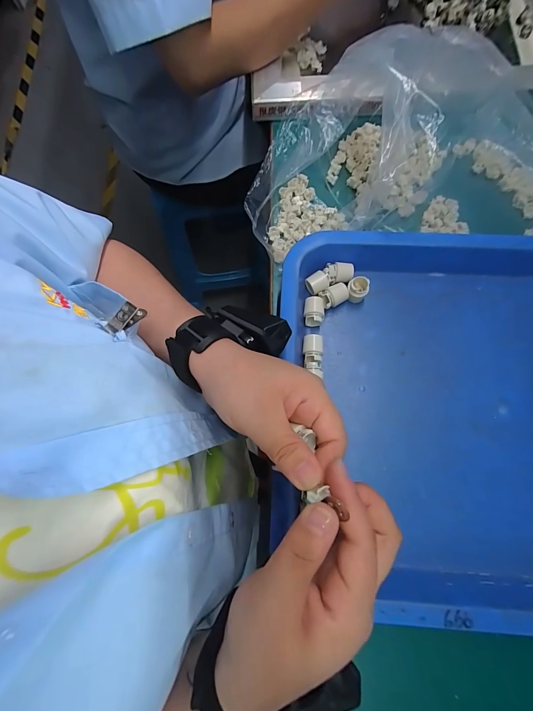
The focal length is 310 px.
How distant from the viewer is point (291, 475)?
17.5 centimetres

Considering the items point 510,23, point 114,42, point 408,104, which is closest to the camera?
point 408,104

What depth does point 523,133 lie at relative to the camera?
1.180 ft

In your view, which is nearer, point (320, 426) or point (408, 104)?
point (320, 426)

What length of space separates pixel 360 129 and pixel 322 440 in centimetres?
39.3

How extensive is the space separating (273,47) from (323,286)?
0.308m

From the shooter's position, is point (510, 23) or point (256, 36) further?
point (510, 23)

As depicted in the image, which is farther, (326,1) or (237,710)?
(326,1)

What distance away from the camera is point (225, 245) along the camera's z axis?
0.868 metres

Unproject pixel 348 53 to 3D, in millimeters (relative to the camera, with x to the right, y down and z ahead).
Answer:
(82, -300, 307)

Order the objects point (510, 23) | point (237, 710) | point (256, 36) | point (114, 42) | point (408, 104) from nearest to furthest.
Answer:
point (237, 710) < point (408, 104) < point (114, 42) < point (256, 36) < point (510, 23)

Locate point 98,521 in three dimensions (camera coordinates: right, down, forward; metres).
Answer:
(-0.088, 0.087, 0.162)

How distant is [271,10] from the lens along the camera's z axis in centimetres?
34.7

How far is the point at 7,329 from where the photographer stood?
0.506 ft

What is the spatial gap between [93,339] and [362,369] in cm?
24.2

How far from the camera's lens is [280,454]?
18.0 centimetres

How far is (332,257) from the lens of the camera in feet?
1.073

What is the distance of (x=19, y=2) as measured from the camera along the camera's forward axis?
1.528 metres

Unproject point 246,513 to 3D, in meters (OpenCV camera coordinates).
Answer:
(-0.020, 0.154, 0.301)

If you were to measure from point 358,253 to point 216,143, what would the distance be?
16.26 inches

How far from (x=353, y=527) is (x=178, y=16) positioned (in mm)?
469

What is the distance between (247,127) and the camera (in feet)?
1.951

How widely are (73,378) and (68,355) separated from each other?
0.046 feet
